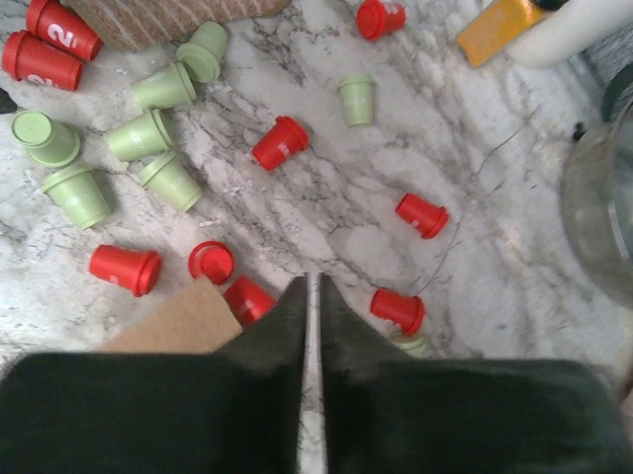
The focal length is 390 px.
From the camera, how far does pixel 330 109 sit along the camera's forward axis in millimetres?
372

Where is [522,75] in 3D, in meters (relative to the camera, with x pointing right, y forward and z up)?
(0.239, 0.451, 0.192)

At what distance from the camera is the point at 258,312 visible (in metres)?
0.301

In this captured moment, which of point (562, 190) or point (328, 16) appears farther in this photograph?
point (562, 190)

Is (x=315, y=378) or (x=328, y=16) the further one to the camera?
(x=328, y=16)

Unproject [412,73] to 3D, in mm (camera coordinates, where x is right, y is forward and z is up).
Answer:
(99, 405, 174)

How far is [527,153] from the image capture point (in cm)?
44.0

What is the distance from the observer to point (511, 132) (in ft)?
1.433

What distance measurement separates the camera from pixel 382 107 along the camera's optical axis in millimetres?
389

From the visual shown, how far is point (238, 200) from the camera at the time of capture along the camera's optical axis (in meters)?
0.336

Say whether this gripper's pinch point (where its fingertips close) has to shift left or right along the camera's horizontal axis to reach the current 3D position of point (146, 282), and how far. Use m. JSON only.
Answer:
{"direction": "left", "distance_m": 0.118}

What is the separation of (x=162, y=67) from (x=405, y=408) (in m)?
0.365

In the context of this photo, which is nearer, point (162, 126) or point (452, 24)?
point (162, 126)

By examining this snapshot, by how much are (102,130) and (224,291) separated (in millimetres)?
162

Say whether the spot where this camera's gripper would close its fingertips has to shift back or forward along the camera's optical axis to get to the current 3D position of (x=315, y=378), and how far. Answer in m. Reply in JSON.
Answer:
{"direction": "back", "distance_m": 0.050}

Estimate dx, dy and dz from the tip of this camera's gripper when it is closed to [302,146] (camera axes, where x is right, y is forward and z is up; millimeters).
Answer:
(-8, 183, 97)

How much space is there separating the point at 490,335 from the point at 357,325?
1.166 ft

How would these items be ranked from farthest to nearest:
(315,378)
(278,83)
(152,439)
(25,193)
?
(278,83) > (25,193) > (315,378) > (152,439)

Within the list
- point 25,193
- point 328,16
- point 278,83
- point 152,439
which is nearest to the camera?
point 152,439

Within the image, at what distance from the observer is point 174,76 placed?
11.71 inches

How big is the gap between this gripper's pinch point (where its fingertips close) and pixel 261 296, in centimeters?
16.5

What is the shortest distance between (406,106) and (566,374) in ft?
1.310

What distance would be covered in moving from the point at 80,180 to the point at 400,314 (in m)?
0.272

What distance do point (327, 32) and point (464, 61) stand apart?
0.160 meters

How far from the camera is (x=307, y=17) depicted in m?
0.374

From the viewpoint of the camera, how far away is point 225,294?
0.307 meters

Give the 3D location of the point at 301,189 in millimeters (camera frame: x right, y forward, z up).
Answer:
(-16, 354, 46)
